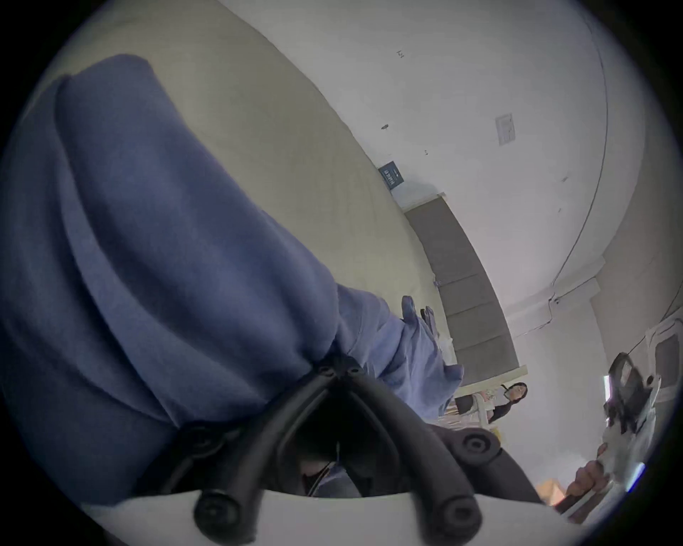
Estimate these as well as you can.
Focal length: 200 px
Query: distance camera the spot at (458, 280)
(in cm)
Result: 88.4 centimetres.
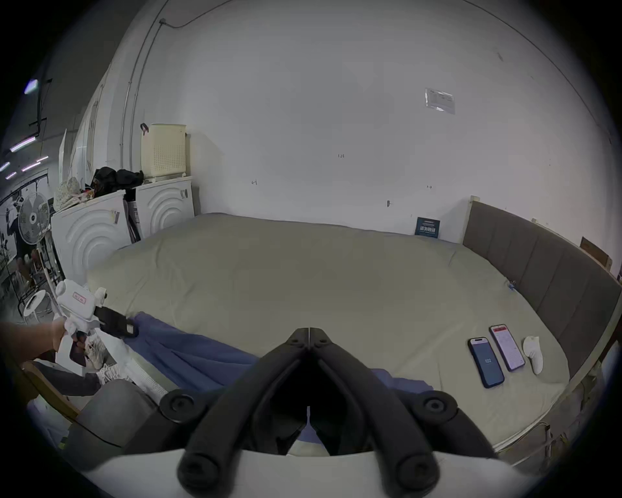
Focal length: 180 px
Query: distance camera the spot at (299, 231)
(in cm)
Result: 103.6 centimetres.
